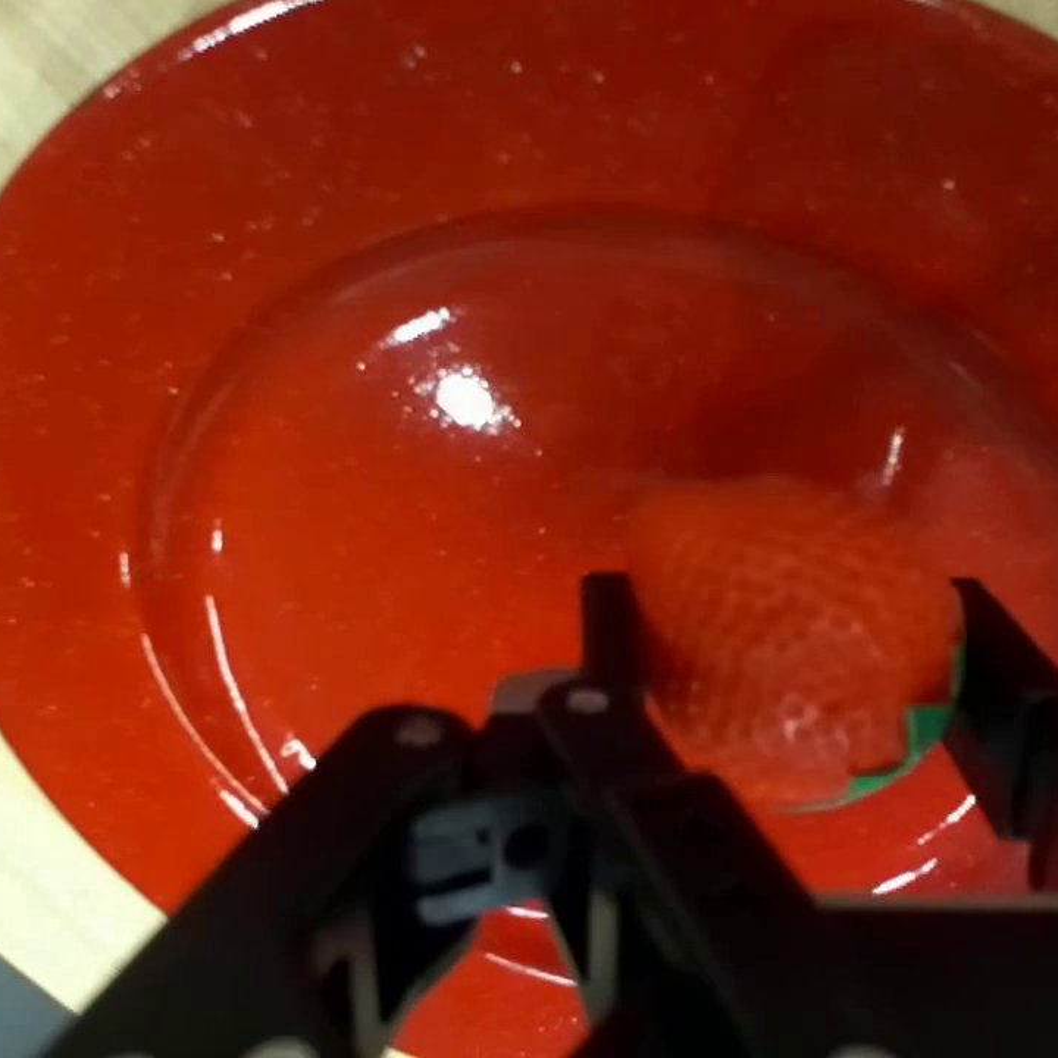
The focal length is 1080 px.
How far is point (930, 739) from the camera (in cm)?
14.7
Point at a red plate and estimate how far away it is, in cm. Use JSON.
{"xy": [63, 441], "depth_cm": 19.4}
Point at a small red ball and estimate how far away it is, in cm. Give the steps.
Pixel: (789, 654)
Edges: (781, 476), (816, 812)
Size in the image = sqrt((816 - 781)^2 + (812 - 476)^2) = 338 px
Actual size ≈ 4.9 cm
Distance = focal length * actual size / size in the image = 1080 * 4.9 / 338 = 15.7 cm
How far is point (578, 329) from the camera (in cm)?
17.8
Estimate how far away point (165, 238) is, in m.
0.17
